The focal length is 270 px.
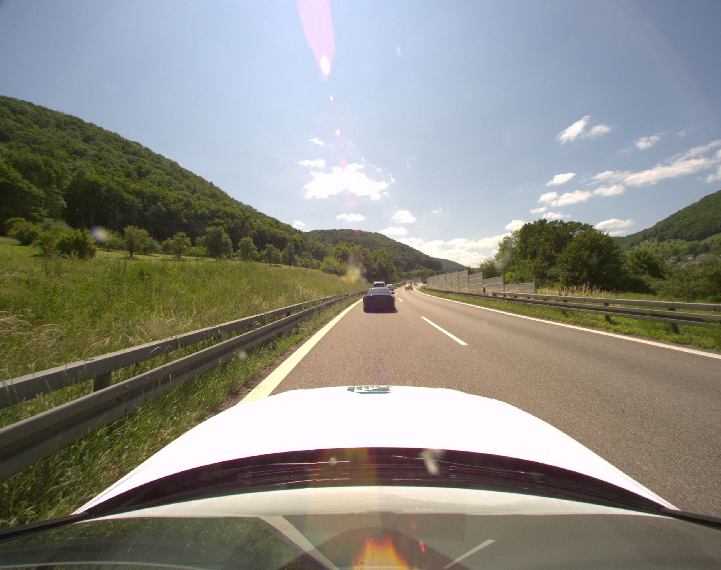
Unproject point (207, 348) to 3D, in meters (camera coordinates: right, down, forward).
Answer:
(-2.38, 0.96, 4.05)

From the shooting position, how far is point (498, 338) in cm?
750

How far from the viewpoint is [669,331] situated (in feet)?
23.2

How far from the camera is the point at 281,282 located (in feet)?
65.5

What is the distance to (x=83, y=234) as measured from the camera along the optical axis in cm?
5001

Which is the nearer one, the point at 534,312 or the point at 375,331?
the point at 375,331

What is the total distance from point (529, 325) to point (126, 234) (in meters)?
95.0

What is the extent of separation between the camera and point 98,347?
3947 millimetres

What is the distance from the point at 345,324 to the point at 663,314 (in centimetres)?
951

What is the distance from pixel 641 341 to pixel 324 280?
3537cm

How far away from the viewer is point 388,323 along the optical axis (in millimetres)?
10615

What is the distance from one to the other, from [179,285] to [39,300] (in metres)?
4.21

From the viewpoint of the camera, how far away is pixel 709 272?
29.9 meters

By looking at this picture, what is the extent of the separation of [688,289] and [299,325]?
45215 millimetres

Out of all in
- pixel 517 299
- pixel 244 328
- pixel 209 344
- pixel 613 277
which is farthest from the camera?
pixel 613 277

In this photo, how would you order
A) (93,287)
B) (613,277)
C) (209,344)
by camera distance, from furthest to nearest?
(613,277)
(93,287)
(209,344)

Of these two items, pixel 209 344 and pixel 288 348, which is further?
pixel 288 348

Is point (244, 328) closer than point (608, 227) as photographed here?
Yes

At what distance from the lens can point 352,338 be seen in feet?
25.5

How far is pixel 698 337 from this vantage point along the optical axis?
6304 mm

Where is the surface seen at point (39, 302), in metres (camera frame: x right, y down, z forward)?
(-7.63, 0.45, 6.31)

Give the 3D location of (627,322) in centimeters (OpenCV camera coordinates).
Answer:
(886, 130, 912)

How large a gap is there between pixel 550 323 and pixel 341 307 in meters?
10.8
